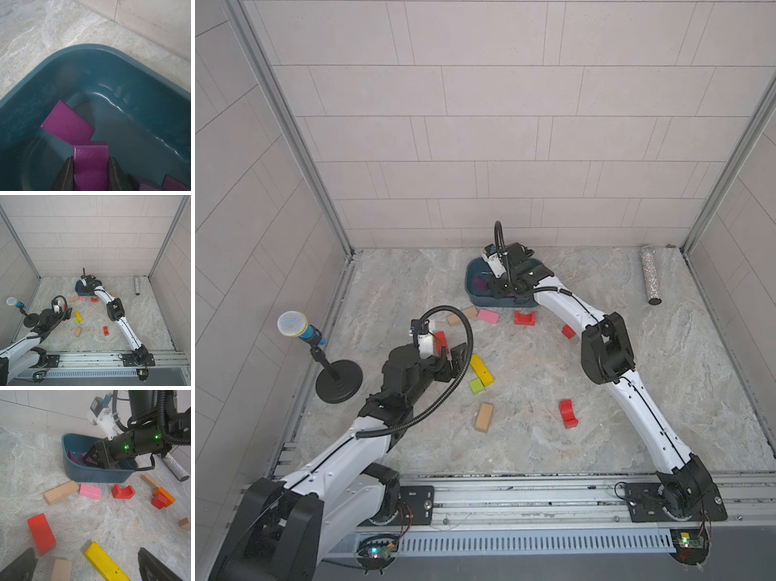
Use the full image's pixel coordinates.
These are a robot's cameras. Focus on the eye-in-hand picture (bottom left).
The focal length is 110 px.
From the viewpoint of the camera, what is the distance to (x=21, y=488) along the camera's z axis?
0.798ft

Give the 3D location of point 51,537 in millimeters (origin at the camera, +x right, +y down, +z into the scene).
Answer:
(-79, 88, 187)

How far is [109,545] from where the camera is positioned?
236 millimetres

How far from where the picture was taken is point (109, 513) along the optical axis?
29.0 cm

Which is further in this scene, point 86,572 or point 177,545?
point 177,545

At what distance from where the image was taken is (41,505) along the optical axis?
23.5 cm

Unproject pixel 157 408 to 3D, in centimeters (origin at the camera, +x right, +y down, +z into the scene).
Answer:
(10.2, -11.9, 18.5)

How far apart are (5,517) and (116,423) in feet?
0.995

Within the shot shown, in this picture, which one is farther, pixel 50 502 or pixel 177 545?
pixel 177 545

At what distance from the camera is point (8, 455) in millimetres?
292

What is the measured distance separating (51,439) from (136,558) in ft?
1.469

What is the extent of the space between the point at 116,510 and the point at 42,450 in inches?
11.84

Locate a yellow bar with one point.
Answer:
(105,562)

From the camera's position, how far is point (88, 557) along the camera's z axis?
19.7cm

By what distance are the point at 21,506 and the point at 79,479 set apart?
6.19 inches

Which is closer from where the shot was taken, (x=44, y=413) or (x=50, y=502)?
(x=50, y=502)

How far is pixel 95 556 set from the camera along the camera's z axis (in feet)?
0.655

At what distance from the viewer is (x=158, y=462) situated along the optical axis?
61.4 cm
